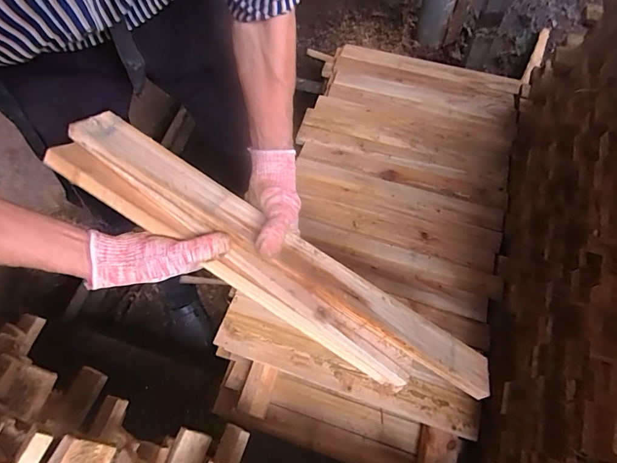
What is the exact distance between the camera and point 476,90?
100.0 centimetres

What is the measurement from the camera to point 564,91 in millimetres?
808

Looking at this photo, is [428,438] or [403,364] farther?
[428,438]

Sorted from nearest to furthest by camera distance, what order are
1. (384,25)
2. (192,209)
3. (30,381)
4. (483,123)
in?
(192,209), (30,381), (483,123), (384,25)

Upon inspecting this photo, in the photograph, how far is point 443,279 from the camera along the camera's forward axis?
78.1cm

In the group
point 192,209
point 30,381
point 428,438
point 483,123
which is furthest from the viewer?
point 483,123

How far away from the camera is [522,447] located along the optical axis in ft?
1.823

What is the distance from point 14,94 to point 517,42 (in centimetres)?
166.1

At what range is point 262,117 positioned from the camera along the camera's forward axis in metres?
0.448

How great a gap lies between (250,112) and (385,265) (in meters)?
0.465

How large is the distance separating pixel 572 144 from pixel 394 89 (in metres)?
0.475

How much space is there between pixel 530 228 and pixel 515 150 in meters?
0.250

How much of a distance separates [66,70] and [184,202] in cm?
24.2

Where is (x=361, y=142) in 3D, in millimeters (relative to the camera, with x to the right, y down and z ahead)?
(131, -221, 937)

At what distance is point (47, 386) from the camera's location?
1.823 ft

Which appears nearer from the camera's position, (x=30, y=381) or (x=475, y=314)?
(x=30, y=381)

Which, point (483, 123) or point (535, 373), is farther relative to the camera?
point (483, 123)

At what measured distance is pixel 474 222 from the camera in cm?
83.6

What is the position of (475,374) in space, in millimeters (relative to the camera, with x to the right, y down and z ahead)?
(201, 173, 455)

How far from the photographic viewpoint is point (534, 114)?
3.037 ft

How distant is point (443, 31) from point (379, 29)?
28.1 centimetres

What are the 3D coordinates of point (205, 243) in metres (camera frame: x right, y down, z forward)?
(-0.113, 0.013, 0.416)

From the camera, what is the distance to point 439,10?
1260mm
